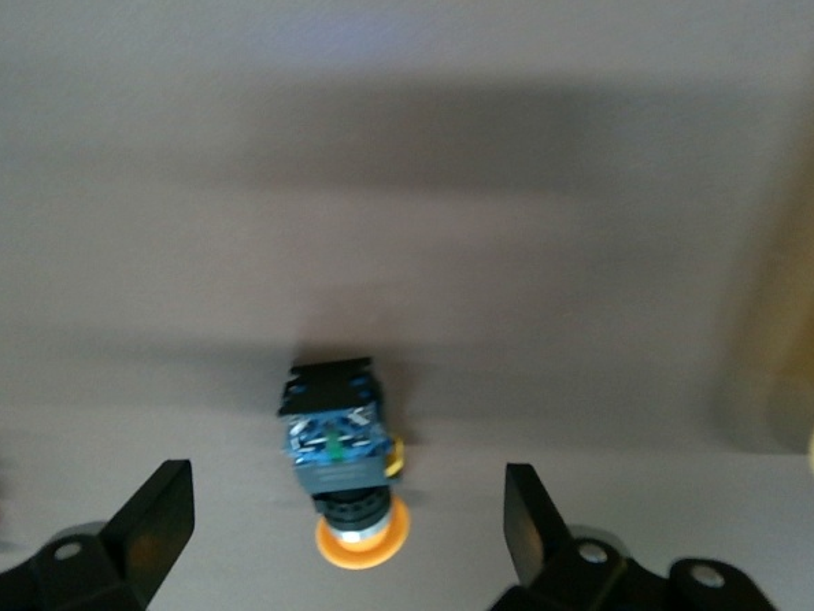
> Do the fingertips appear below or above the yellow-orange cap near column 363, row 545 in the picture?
Above
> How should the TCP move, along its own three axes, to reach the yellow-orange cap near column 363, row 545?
Right 0.1cm, then down 4.7cm, then forward 3.7cm
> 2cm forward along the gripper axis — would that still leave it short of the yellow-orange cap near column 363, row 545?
Yes
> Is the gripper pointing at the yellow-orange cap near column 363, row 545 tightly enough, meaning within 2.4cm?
No
